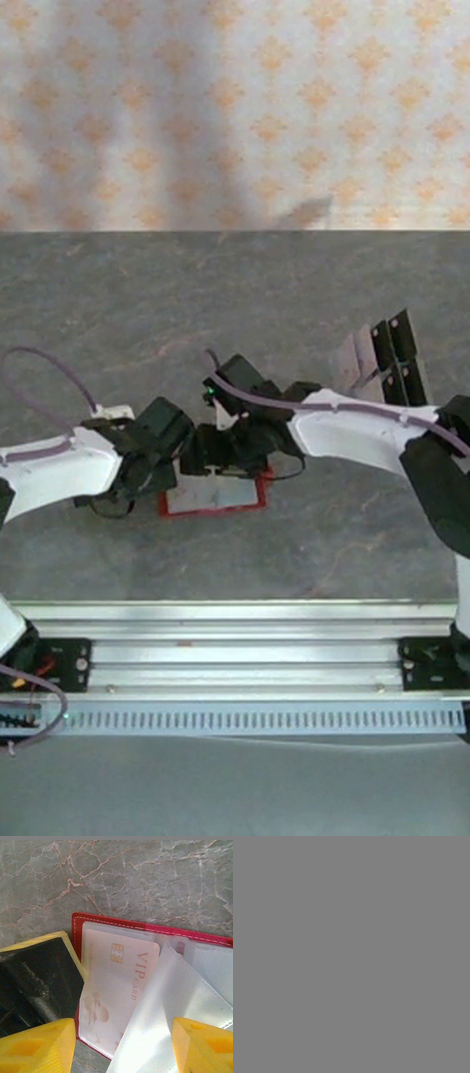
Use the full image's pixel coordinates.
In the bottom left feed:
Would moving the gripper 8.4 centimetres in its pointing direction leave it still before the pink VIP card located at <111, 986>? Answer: Nope
